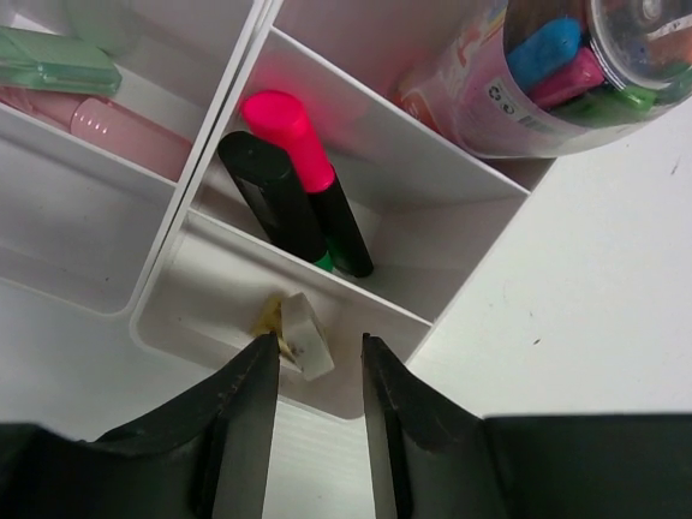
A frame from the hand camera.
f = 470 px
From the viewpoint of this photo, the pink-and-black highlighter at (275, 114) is 15 cm away.
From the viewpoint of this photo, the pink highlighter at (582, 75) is 10 cm away.
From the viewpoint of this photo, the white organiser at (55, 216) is 21 cm away.
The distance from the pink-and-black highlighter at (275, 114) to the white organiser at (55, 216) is 12 cm.
